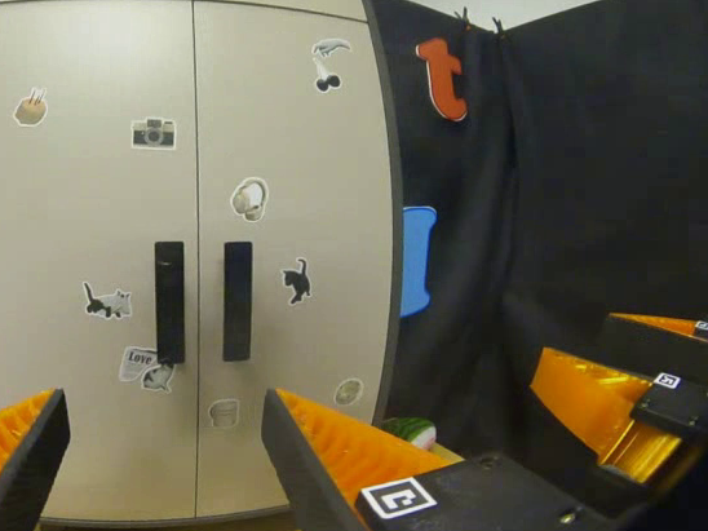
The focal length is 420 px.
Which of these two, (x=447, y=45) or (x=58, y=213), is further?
(x=447, y=45)

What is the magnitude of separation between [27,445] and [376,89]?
1.656ft

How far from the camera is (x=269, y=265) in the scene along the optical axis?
0.42 m

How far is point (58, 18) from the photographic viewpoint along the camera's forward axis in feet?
0.92

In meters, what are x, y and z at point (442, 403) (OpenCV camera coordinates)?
(0.299, 0.451, 1.161)

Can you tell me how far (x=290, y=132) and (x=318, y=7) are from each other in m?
0.21

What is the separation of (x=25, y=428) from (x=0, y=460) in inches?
0.91

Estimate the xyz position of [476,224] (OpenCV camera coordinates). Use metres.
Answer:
(0.324, -0.105, 1.040)

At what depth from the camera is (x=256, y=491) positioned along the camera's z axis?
1.539 feet

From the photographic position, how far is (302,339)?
0.45m

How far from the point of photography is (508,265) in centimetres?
112.3

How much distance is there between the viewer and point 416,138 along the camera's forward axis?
0.92 metres

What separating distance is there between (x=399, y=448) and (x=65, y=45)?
0.47 meters

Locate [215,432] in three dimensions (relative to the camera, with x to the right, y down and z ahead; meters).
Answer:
(-0.138, 0.221, 0.424)

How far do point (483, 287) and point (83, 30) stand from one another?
1089mm

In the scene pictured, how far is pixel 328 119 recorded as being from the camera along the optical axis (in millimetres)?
438

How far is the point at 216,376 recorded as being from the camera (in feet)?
1.36

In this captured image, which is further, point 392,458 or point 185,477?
point 185,477

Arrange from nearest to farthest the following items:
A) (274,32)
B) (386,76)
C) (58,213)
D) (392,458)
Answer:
(392,458) → (58,213) → (274,32) → (386,76)

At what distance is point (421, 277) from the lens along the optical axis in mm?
983

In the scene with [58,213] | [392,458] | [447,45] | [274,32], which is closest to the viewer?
[392,458]

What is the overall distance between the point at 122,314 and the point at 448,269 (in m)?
0.83

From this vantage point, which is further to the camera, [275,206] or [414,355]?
[414,355]
